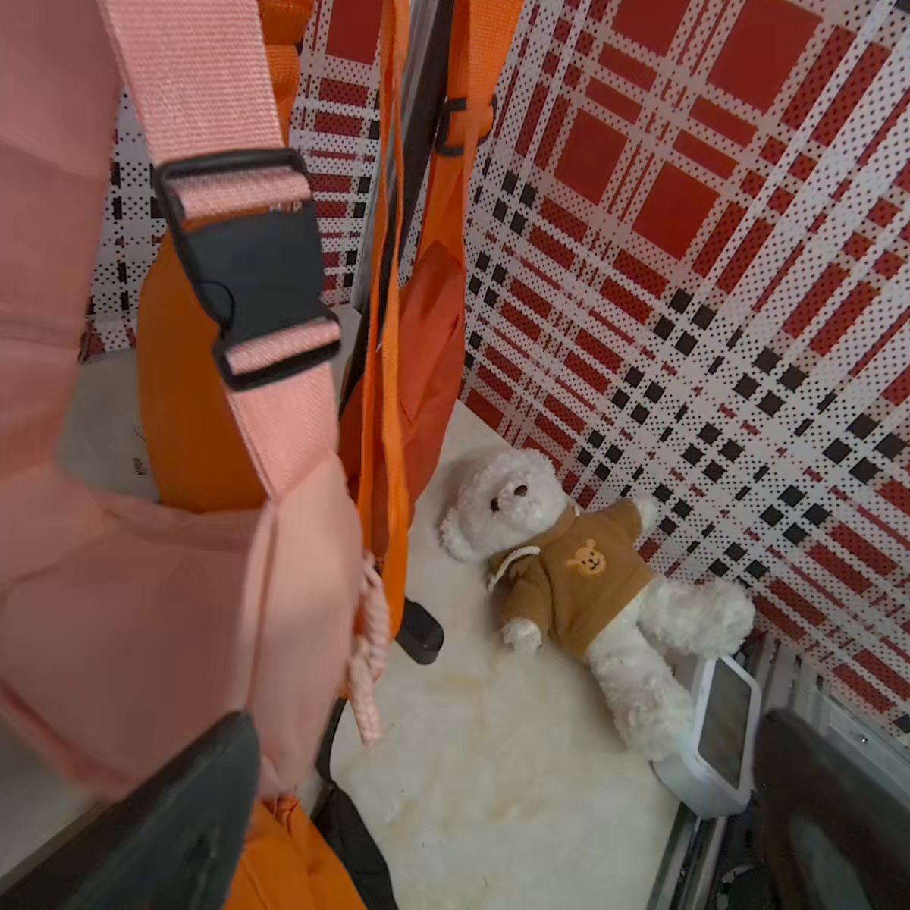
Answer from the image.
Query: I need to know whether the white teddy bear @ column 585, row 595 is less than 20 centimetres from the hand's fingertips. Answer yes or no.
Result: no
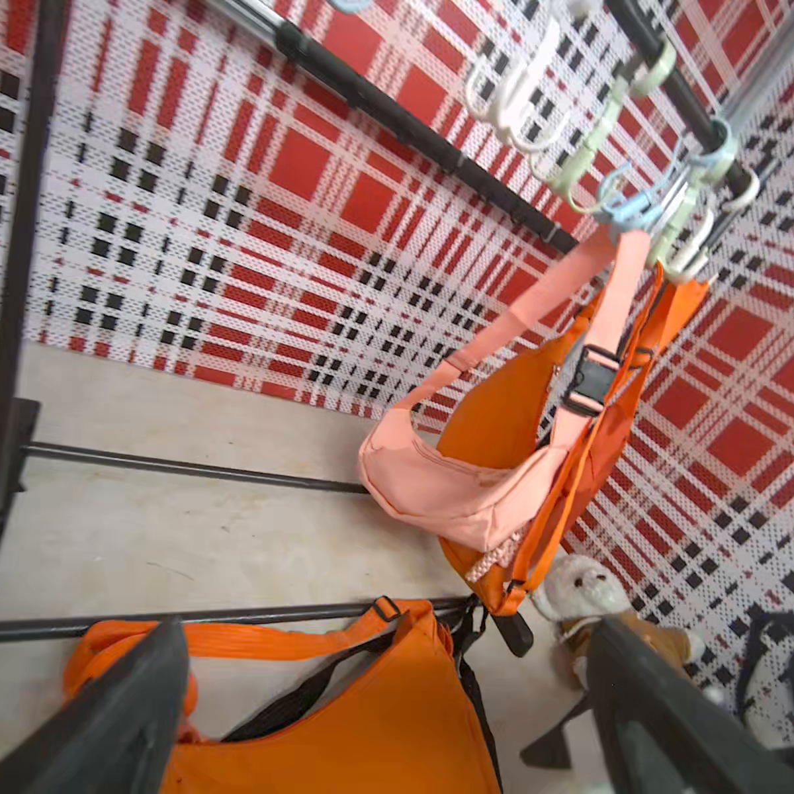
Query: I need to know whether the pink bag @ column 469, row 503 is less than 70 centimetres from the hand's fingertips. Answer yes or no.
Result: yes
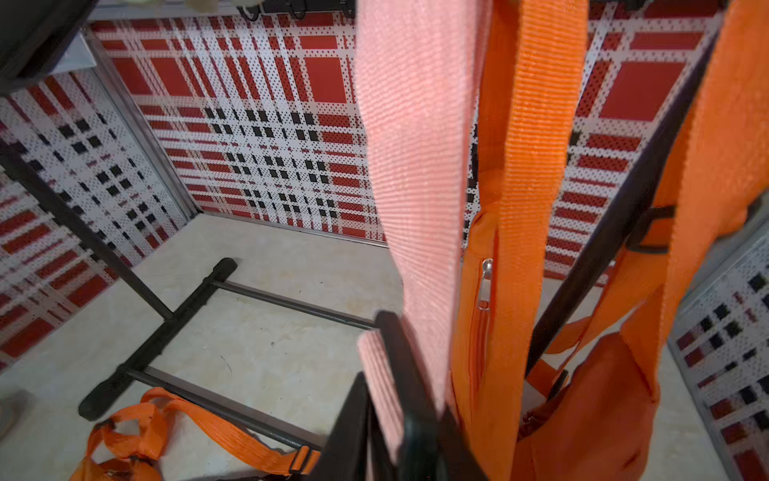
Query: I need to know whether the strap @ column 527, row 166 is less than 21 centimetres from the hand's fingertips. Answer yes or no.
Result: yes
